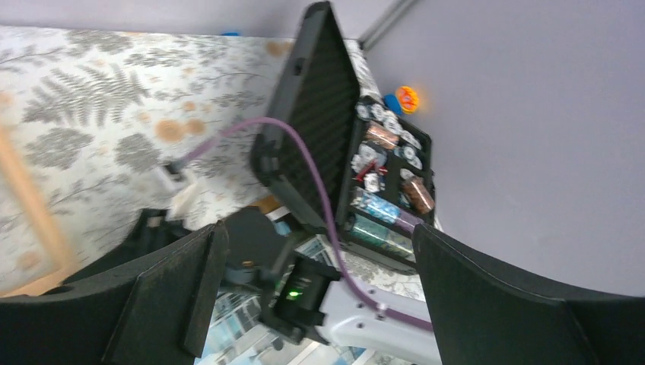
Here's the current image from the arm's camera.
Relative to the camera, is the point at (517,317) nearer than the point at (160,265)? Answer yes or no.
yes
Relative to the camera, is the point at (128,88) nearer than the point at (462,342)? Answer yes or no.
no
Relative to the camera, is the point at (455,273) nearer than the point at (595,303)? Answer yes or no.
no
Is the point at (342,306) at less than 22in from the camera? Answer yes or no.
yes
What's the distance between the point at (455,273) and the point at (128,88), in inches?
21.6in
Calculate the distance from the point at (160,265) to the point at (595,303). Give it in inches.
3.8in
